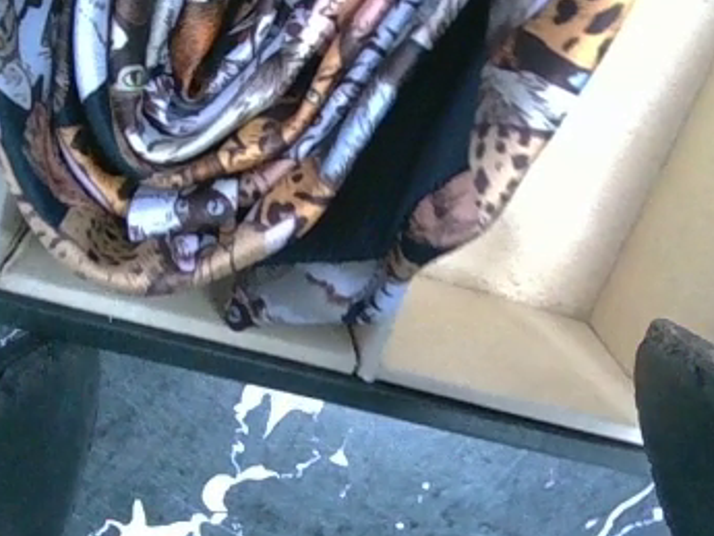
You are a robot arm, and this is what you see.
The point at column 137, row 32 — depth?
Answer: around 10.9 centimetres
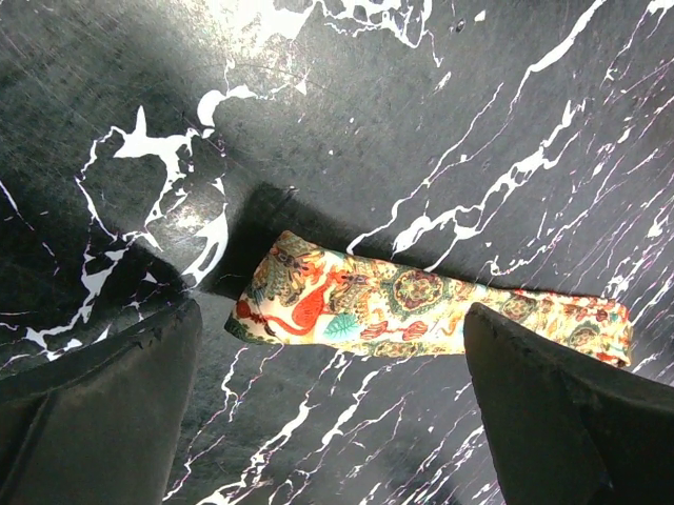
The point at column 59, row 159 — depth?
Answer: around 11.2 centimetres
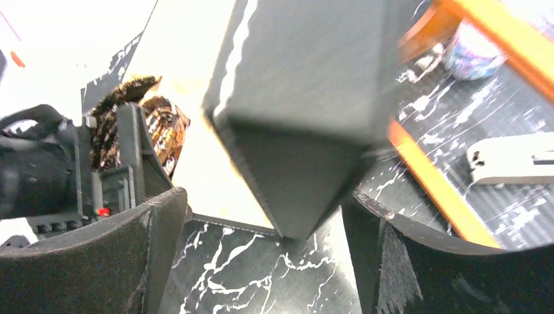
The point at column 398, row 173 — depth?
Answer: around 31.7 centimetres
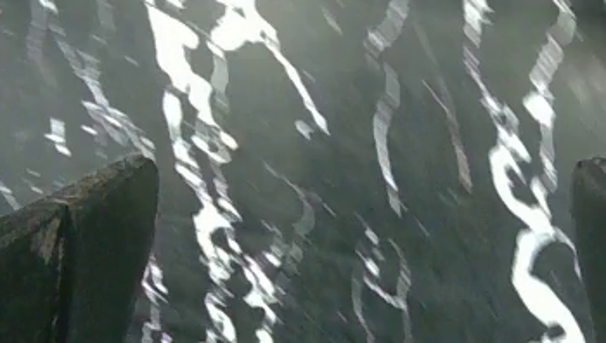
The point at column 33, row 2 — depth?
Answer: around 31.9 centimetres
